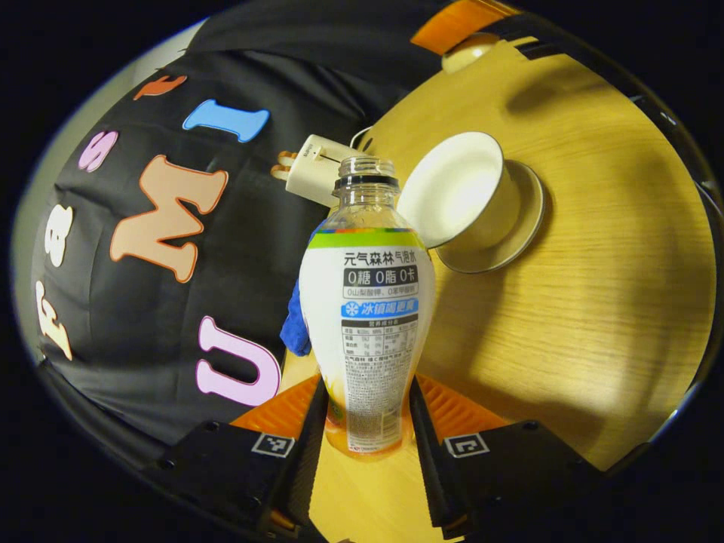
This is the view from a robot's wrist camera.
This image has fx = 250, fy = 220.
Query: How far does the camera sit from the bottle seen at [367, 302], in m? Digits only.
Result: 0.082
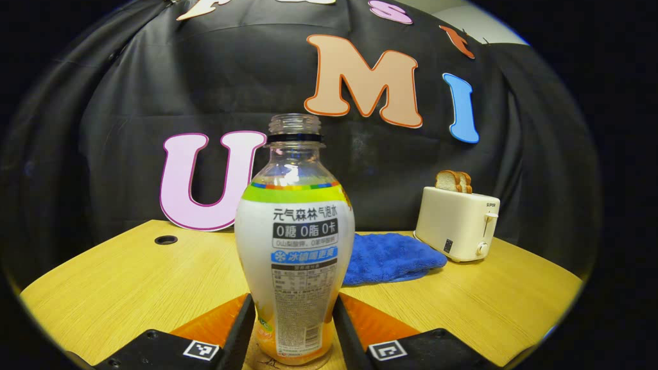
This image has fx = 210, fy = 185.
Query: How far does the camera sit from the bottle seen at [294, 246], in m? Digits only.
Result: 0.076
